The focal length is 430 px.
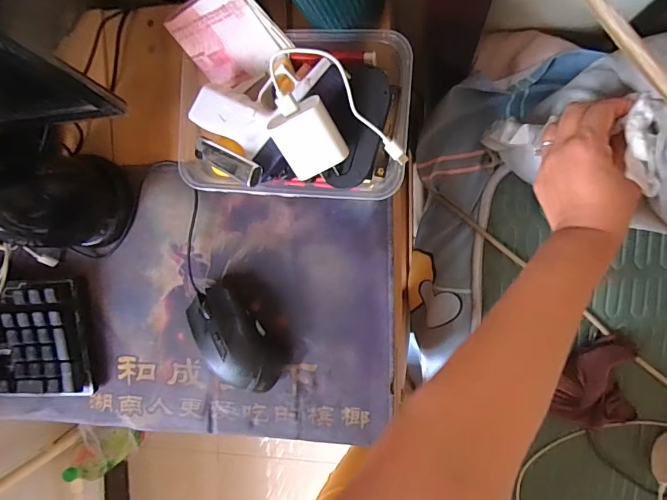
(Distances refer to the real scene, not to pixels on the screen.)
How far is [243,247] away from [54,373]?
0.244m

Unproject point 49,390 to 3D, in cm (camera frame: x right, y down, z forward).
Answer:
(-30.1, 15.0, 47.9)

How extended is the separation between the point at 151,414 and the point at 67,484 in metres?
0.740

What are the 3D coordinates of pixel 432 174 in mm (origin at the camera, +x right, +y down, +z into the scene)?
(134, -103, 577)

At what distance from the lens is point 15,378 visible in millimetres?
481

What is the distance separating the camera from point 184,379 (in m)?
0.477

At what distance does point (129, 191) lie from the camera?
1.531ft

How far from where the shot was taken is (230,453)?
121.5 cm

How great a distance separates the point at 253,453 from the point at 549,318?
3.658 feet

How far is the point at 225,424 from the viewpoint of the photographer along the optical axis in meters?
0.474

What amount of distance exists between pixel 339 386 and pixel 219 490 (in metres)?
0.982

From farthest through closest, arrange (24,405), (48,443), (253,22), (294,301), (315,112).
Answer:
(48,443), (24,405), (294,301), (253,22), (315,112)

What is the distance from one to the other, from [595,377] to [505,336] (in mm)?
324

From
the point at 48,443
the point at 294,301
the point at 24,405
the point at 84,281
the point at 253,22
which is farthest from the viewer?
the point at 48,443

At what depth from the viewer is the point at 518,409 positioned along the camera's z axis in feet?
0.922

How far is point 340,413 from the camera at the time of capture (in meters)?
0.443

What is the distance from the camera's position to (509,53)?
541mm

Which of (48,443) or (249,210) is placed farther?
(48,443)

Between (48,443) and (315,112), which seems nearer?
(315,112)

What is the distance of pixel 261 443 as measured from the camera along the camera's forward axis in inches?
48.35

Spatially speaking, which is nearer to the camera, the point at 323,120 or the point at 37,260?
the point at 323,120

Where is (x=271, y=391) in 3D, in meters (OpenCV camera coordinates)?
(-0.063, 0.146, 0.454)

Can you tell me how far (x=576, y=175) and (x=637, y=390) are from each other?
1.263ft
